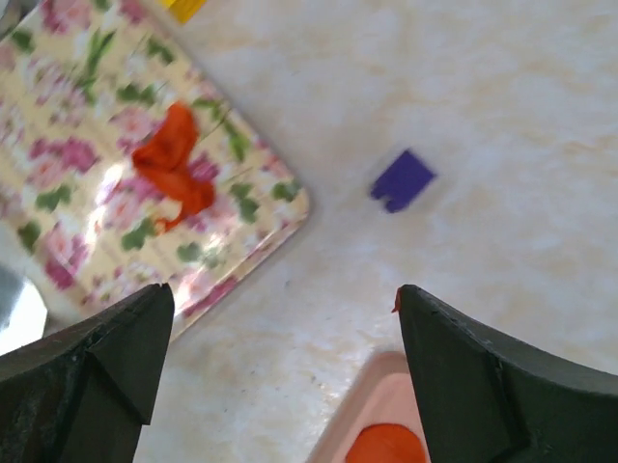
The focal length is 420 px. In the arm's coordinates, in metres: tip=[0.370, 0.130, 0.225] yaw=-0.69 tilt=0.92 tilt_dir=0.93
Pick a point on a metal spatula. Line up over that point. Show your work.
Metal spatula: at (5, 320)
Where the gripper would land: (303, 269)
Error right in the image ≈ -0.273 m
Error up in the image ≈ -0.049 m
Image right, in the arm's axes = (cos(yaw), sin(yaw)) = (cos(-0.69), sin(-0.69)) = (0.771, -0.637)
Image up, in the arm's axes = (-sin(yaw), cos(yaw)) = (0.637, 0.771)
Move = error right * image right + error up * image up = -0.273 * (0.771, -0.637) + (-0.049) * (0.637, 0.771) = (-0.242, 0.136) m
New position = tip + move = (0.370, 0.130) + (-0.242, 0.136) = (0.128, 0.266) m
Length of the move = sqrt((-0.242)^2 + 0.136^2) = 0.278 m
Lined up to begin with (within 0.02 m)? 0.278 >= 0.02, so no
